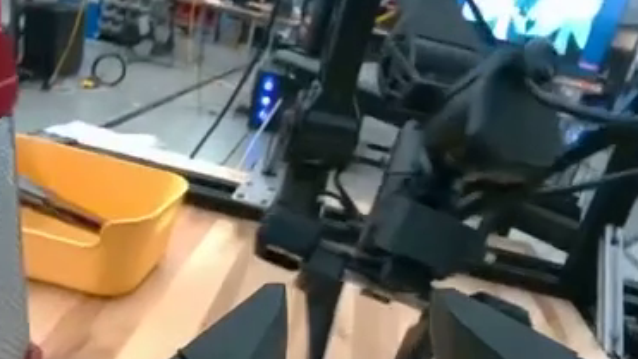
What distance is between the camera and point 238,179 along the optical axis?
2.548ft

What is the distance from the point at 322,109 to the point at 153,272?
25.0 cm

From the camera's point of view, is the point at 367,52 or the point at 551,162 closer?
the point at 551,162

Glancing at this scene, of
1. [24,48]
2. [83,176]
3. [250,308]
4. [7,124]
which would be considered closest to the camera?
[250,308]

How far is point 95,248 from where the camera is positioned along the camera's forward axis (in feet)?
1.432

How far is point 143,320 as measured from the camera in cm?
44.8

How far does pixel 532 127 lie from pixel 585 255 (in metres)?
0.412

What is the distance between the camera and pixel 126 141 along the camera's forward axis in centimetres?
80.9

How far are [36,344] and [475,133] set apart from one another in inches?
13.14

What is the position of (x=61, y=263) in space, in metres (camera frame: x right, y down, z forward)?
(-0.210, 0.069, 0.446)

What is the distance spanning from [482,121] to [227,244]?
1.213 ft

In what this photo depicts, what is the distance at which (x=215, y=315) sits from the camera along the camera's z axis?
482 millimetres

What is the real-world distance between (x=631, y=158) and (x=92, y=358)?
58.7 cm

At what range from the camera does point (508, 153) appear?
317 mm

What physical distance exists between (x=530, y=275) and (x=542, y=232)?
160mm

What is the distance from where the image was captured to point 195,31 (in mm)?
4638

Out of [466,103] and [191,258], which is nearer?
[466,103]

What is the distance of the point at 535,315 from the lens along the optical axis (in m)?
0.622

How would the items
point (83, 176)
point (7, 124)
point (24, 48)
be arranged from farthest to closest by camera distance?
point (24, 48) > point (83, 176) > point (7, 124)

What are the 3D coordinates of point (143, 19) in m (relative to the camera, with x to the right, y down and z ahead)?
(-1.436, -1.305, 4.609)

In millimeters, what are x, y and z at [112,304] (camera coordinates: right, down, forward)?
(-173, 106, 459)

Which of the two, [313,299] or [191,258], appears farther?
[191,258]

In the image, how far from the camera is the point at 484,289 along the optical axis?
2.170 ft
